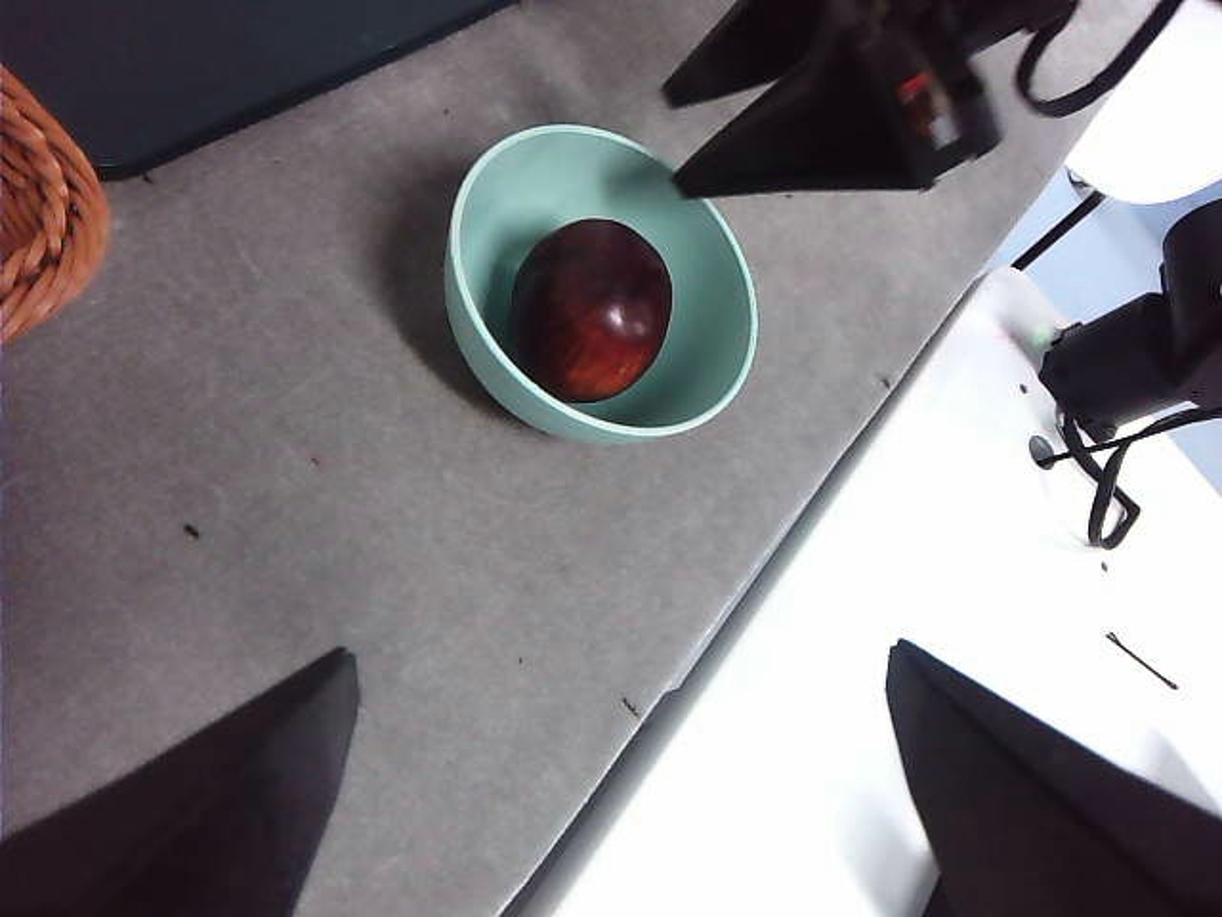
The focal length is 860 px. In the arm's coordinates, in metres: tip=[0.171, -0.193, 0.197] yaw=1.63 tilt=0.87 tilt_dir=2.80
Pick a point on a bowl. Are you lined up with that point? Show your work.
Bowl: at (548, 176)
Spot straight below the gripper: (388, 772)
Error right in the image ≈ 0.031 m
Error up in the image ≈ 0.214 m
Image right, in the arm's axes = (cos(yaw), sin(yaw)) = (cos(1.63), sin(1.63)) = (-0.059, 0.998)
Image up, in the arm's axes = (-sin(yaw), cos(yaw)) = (-0.998, -0.059)
Move = error right × image right + error up × image up = 0.031 × (-0.059, 0.998) + 0.214 × (-0.998, -0.059) = (-0.215, 0.018) m
Goal = tip + move = (0.171, -0.193) + (-0.215, 0.018) = (-0.044, -0.175) m
Distance to move = √((-0.215)² + 0.018²) = 0.216 m
Lined up (within 0.02 m)? 0.216 ≥ 0.02, so no
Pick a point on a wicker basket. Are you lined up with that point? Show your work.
Wicker basket: at (52, 201)
Spot straight below the gripper: (388, 772)
Error right in the image ≈ -0.110 m
Error up in the image ≈ 0.126 m
Image right, in the arm's axes = (cos(yaw), sin(yaw)) = (cos(1.63), sin(1.63)) = (-0.059, 0.998)
Image up, in the arm's axes = (-sin(yaw), cos(yaw)) = (-0.998, -0.059)
Move = error right × image right + error up × image up = -0.110 × (-0.059, 0.998) + 0.126 × (-0.998, -0.059) = (-0.119, -0.117) m
Goal = tip + move = (0.171, -0.193) + (-0.119, -0.117) = (0.052, -0.310) m
Distance to move = √((-0.119)² + (-0.117)²) = 0.167 m
Lined up (within 0.02 m)? 0.167 ≥ 0.02, so no
